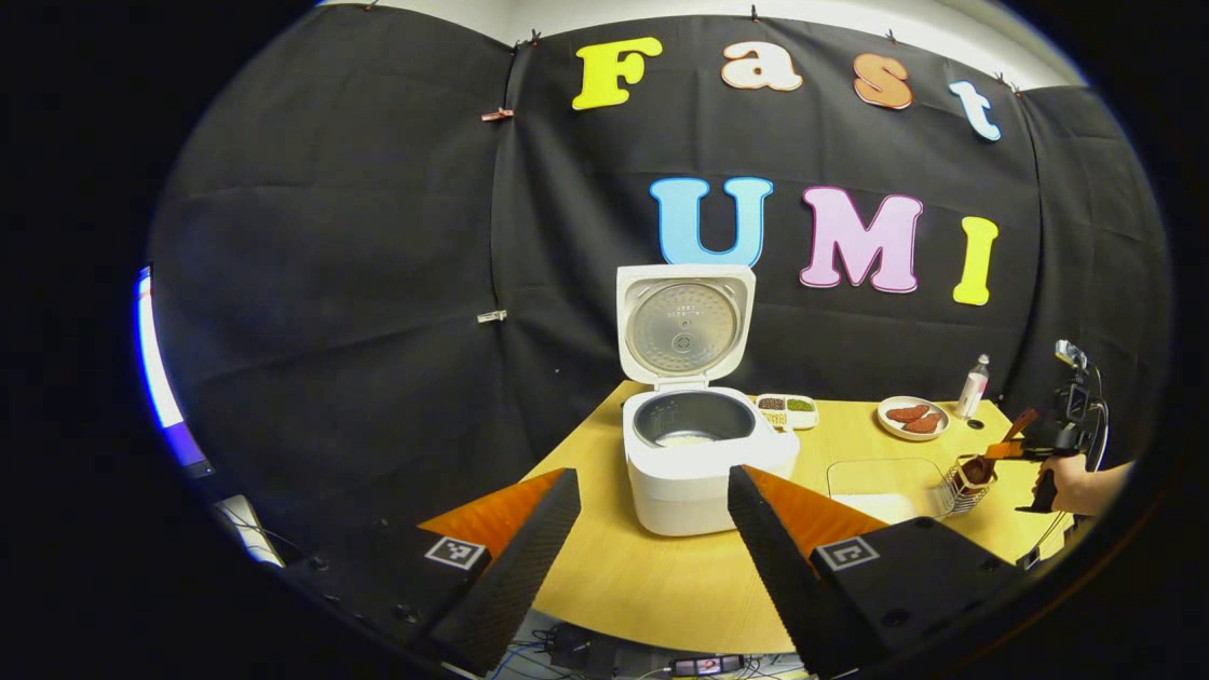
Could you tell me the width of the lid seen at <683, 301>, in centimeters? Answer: 23.0 cm
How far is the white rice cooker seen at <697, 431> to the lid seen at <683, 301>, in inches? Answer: Best guess: 11.3 in.
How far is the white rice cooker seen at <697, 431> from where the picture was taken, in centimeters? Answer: That's 63.0 cm.
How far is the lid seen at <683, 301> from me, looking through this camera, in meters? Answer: Close to 0.573 m.
